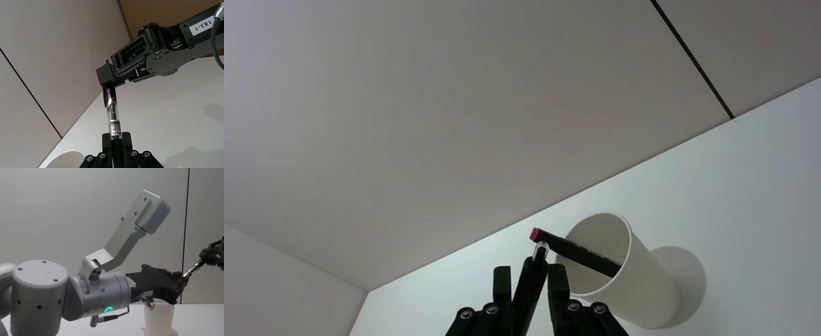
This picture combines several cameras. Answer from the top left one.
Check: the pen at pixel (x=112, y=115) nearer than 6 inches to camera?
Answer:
No
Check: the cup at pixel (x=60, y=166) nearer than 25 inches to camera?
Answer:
Yes
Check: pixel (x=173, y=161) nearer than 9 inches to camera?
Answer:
No
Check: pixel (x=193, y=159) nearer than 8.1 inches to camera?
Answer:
No
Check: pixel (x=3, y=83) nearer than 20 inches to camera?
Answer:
Yes
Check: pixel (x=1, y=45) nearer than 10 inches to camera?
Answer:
No
